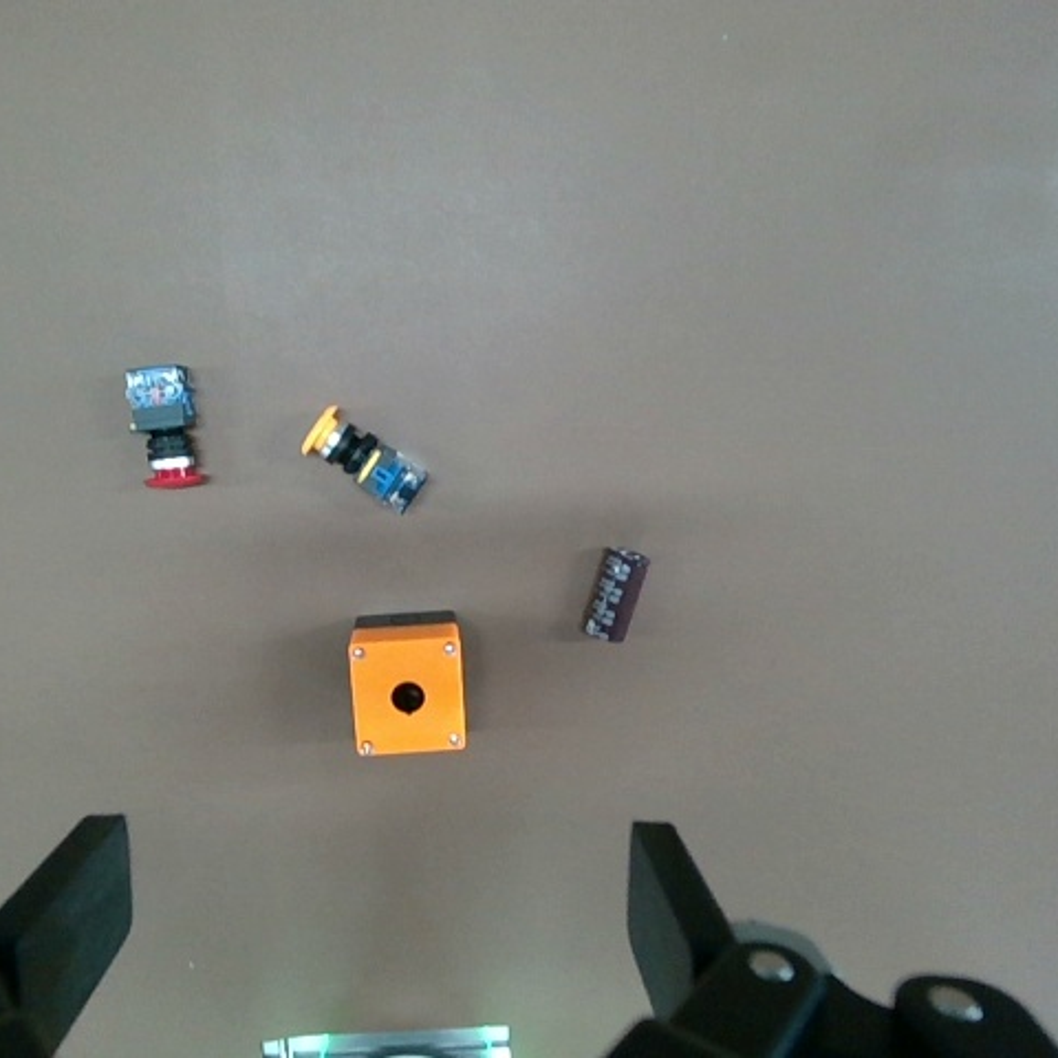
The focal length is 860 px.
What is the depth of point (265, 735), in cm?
62.2
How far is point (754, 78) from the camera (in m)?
0.542
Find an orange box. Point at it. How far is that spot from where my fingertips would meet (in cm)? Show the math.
Where the fingertips would meet: at (388, 843), depth ≈ 16.4 cm
Orange box: at (406, 655), depth ≈ 55.1 cm
Forward = object depth − fingertip depth = 55.1 − 16.4 = 38.7 cm
Right of the fingertips ≈ -1.3 cm
Down from the fingertips ≈ 2.0 cm
Straight-line distance = √(forward² + right² + down²) = √(38.7² + (-1.3)² + 2.0²) = 38.8 cm
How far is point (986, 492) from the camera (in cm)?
60.1
